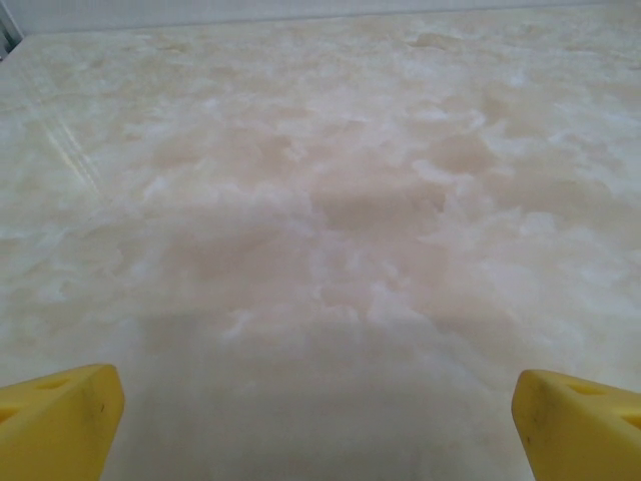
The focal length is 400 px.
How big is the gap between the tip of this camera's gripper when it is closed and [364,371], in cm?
6.4

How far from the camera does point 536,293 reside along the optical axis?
0.562 feet

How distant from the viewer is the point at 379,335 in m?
0.162

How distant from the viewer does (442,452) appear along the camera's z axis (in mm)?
134

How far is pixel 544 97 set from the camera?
0.265 metres

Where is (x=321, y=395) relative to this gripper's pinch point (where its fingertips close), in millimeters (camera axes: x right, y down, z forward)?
(2, 23, 54)

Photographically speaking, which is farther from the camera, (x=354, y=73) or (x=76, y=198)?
(x=354, y=73)

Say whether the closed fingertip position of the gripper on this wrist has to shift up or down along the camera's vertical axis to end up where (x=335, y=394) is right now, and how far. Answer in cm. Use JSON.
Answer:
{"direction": "down", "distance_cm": 2.2}

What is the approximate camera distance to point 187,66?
0.315m

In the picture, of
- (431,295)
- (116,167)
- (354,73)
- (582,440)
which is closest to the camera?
(582,440)

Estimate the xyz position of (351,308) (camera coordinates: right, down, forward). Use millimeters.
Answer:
(16, 28, 171)

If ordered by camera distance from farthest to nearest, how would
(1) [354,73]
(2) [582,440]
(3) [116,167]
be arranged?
(1) [354,73] > (3) [116,167] > (2) [582,440]

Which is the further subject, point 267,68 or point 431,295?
point 267,68

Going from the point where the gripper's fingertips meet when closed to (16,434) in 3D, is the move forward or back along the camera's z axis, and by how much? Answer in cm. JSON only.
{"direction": "back", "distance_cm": 3.0}

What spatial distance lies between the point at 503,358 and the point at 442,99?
0.603ft

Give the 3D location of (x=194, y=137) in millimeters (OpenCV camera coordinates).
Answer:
(-77, -69, 254)

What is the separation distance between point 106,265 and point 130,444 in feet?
0.288

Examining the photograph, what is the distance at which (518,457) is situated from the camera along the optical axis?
0.132m

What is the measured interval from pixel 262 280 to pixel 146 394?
6.6 centimetres

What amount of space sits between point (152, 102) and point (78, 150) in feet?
0.208

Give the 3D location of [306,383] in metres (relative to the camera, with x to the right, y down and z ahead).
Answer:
(-0.003, 0.053, 0.151)

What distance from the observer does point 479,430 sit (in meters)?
0.138

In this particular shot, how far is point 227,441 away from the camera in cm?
13.9

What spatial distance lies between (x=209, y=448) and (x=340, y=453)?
46 millimetres

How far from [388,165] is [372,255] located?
6.6 centimetres

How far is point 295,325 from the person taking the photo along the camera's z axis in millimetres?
167

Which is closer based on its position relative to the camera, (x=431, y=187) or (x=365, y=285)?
(x=365, y=285)
